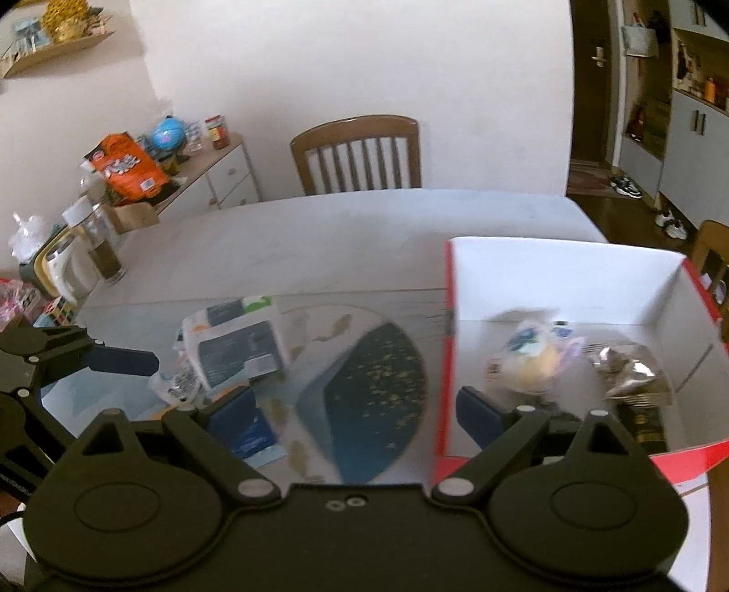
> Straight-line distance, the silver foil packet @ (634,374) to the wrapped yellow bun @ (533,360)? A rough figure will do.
approx. 106 millimeters
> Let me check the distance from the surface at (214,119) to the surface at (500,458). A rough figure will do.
approx. 1396 millimeters
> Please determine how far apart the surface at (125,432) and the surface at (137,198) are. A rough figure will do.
approx. 972 millimeters
